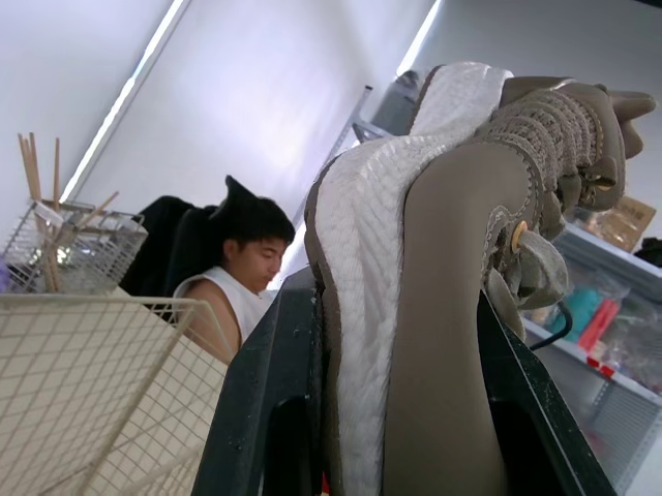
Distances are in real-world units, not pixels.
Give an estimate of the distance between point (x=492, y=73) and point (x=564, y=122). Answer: 1.4 inches
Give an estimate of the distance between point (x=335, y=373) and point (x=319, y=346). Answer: 0.2 inches
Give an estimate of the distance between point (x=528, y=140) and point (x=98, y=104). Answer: 41.9 inches
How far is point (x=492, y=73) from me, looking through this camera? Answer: 5.6 inches
